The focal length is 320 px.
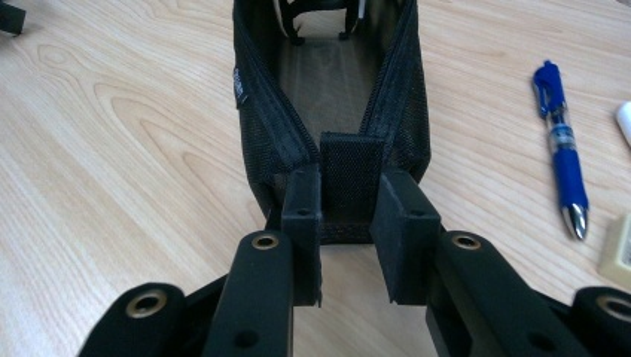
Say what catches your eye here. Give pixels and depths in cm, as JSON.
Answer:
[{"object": "pouch", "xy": [328, 97], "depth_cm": 23.7}]

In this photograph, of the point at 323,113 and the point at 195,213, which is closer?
the point at 195,213

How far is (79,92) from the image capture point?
0.244m

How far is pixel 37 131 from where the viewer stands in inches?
8.63

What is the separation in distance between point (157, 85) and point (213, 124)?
0.070m

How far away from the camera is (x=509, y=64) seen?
0.246 m

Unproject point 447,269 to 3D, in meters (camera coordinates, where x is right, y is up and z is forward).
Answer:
(0.028, -0.019, 0.068)

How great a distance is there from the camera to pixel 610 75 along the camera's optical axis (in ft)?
0.769

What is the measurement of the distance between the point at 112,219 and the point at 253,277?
0.488 feet

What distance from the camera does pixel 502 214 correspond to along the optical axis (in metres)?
0.167

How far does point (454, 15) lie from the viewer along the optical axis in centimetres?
29.6

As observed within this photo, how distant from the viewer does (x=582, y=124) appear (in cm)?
20.5

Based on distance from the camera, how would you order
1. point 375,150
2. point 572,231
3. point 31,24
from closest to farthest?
point 375,150 < point 572,231 < point 31,24

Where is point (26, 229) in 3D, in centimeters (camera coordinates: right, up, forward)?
(-15.5, -2.7, 17.2)

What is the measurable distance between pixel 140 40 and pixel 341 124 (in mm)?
205

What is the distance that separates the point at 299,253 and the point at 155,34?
29.9 centimetres

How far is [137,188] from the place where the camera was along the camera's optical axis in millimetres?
186
